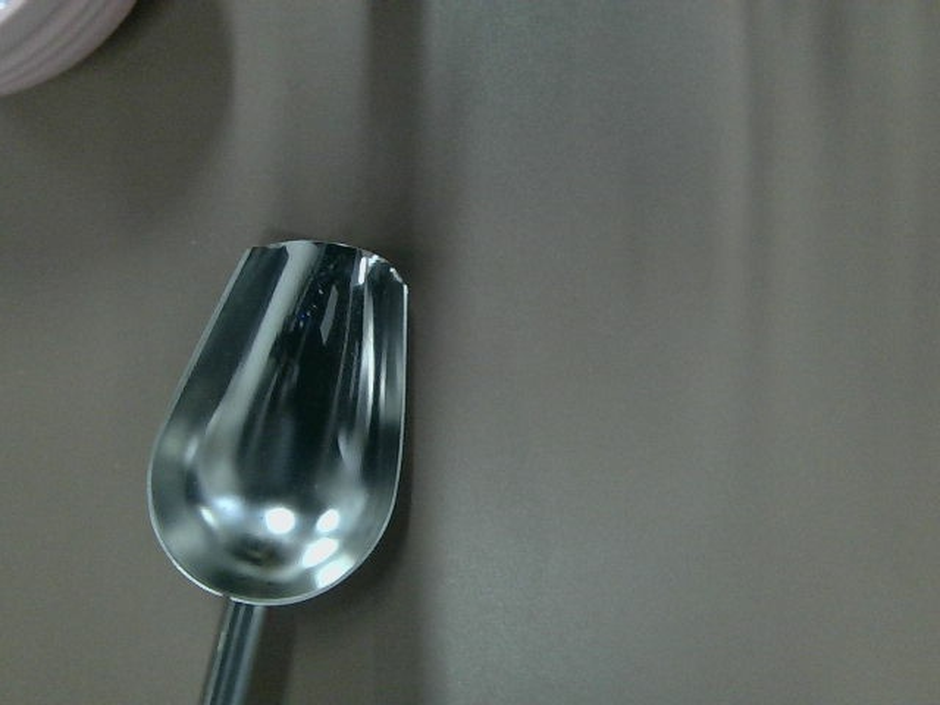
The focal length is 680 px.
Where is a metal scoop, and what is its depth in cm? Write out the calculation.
Location: (278, 470)
Edges: (153, 455), (397, 495)
Apparent size = sqrt((397 - 153)^2 + (495 - 455)^2) = 247 px
Real size ≈ 9.8 cm
Distance from the camera = focal length * real size / apparent size = 680 * 9.8 / 247 = 27.0 cm
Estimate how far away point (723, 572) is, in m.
0.302
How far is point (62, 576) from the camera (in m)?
0.314
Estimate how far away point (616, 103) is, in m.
0.294
